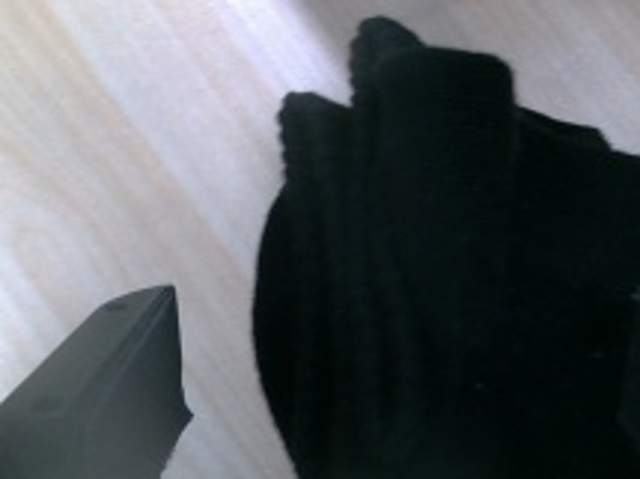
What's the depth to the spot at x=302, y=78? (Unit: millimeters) Looks like 143 mm.
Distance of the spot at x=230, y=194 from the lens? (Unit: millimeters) Its depth is about 143 mm.
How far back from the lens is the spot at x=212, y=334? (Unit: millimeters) Roughly 143 mm from the viewpoint.
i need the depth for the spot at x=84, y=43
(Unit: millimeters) Around 146 mm.
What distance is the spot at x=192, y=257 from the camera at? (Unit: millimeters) Approximately 143 mm.
